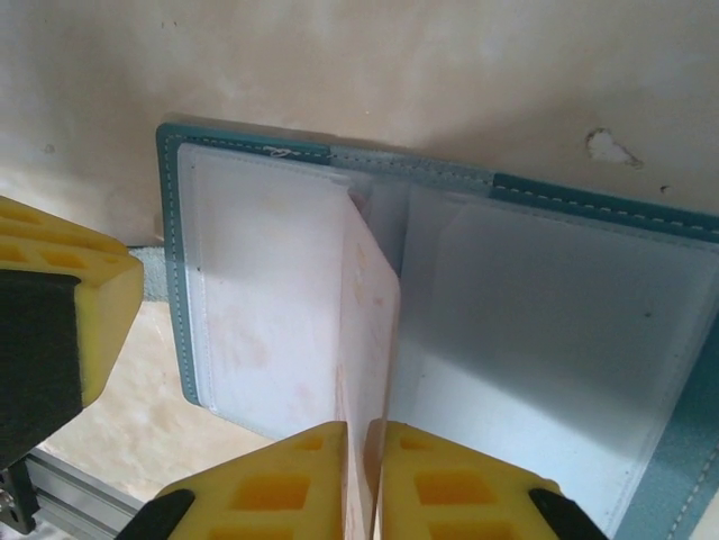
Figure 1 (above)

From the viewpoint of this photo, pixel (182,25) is 12.1 cm away.
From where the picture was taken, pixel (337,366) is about 12.8 cm away.
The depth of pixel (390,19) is 9.9 cm.
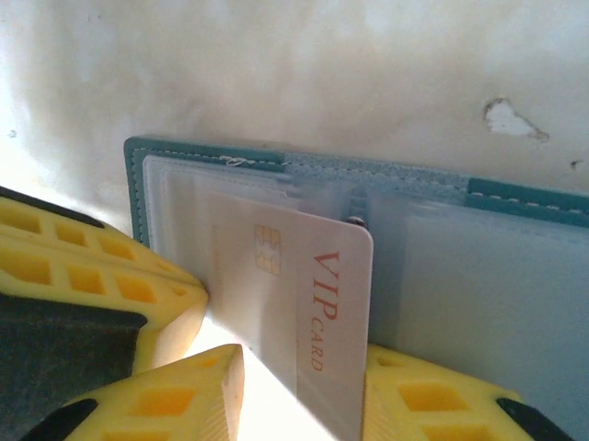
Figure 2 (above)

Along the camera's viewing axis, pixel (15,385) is 6.0 cm out.
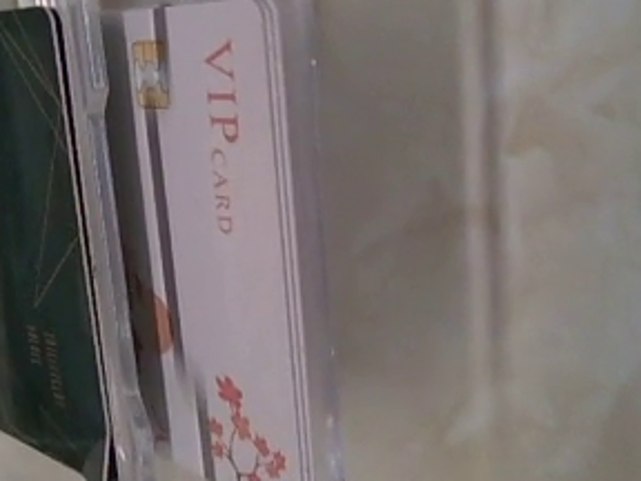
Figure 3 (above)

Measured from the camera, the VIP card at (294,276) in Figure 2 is 8.3 cm away.
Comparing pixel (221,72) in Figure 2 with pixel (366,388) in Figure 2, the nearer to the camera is pixel (366,388) in Figure 2.
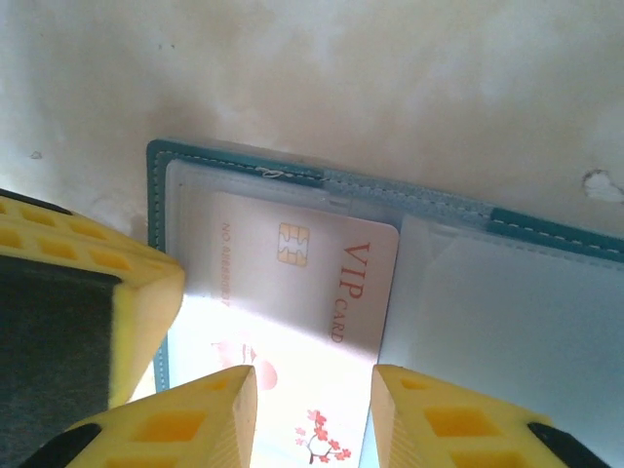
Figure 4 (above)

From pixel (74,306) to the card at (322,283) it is 5.9 cm.
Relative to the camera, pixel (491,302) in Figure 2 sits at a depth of 7.2 cm.
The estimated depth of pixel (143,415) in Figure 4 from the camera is 6.8 cm.
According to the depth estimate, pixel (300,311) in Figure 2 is 8.4 cm from the camera.
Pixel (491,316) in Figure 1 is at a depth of 10.7 cm.
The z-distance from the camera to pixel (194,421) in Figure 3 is 15.9 cm.
